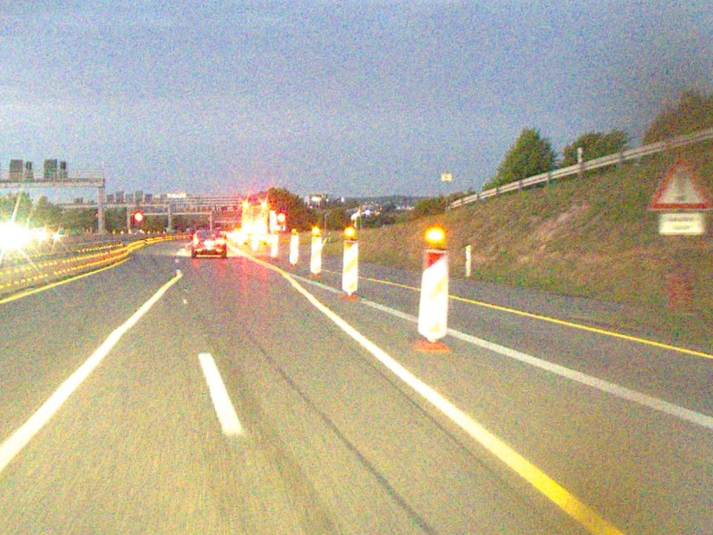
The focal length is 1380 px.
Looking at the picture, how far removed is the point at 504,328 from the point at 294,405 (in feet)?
33.4

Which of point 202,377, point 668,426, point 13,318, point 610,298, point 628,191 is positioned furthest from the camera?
point 628,191

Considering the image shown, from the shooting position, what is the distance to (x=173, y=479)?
27.3ft

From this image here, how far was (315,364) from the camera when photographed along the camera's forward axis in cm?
1546

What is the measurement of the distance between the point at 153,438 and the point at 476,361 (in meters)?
7.12

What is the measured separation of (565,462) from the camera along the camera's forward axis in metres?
9.33

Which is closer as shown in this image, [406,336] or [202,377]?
[202,377]

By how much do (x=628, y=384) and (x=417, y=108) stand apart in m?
5.50

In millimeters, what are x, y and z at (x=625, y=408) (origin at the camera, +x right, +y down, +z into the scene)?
(2297, 1157, 12132)

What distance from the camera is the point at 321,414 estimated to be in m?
11.3

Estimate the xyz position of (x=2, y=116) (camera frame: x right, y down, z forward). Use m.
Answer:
(-7.04, -2.85, 26.91)

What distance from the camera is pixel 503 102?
59.2 ft

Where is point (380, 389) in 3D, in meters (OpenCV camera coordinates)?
(0.22, 1.10, 13.19)

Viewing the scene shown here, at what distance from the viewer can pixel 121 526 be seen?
6.94 meters

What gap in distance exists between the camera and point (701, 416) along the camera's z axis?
1176 cm

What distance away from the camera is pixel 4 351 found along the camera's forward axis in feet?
54.1

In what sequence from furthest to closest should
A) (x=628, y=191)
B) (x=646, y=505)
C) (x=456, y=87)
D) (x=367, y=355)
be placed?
(x=628, y=191) → (x=456, y=87) → (x=367, y=355) → (x=646, y=505)

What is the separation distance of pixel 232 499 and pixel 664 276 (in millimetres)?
28743

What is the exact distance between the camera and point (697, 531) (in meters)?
7.22

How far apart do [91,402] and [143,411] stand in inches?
29.9

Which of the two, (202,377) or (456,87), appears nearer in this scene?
(202,377)

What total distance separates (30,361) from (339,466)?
731 cm

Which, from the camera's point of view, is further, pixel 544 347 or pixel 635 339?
pixel 635 339
